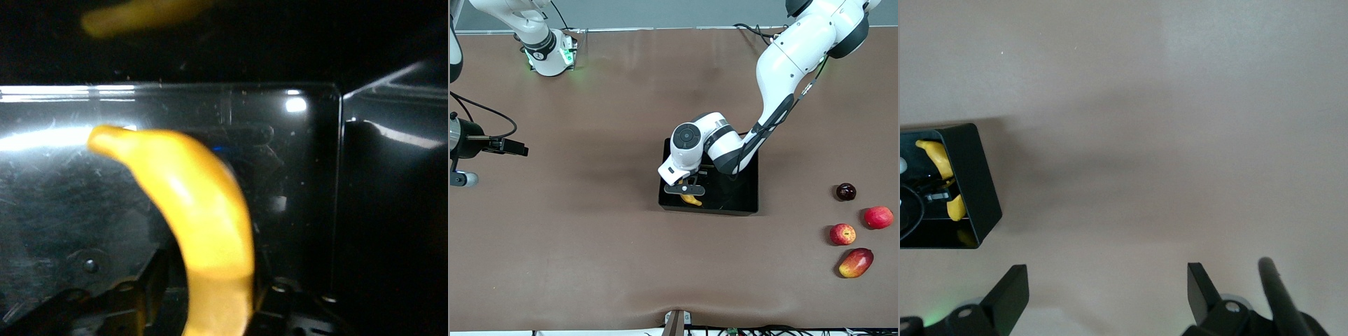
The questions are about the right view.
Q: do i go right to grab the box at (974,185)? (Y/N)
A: N
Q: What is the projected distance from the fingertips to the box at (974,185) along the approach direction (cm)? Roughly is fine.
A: 35 cm
